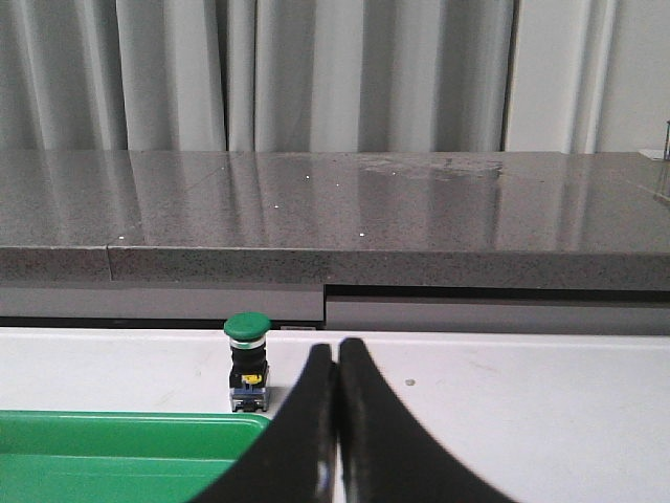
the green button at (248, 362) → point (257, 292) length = 15.2 centimeters
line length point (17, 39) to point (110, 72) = 20.0 centimeters
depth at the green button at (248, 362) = 42.4 centimeters
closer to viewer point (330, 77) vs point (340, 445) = point (340, 445)
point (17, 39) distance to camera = 108.3 centimeters
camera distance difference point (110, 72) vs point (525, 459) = 70.9 centimeters
